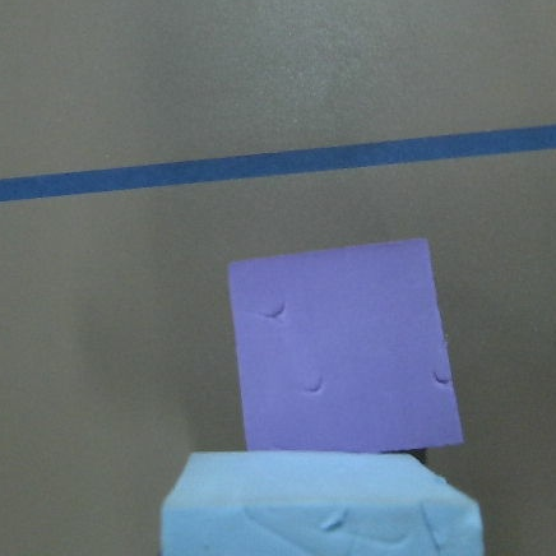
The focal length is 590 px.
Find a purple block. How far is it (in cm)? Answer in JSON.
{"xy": [344, 370], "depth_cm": 17.1}
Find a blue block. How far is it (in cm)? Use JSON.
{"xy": [236, 504], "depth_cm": 12.7}
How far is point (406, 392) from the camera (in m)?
0.168
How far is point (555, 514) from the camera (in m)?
0.216
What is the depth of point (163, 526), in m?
0.124
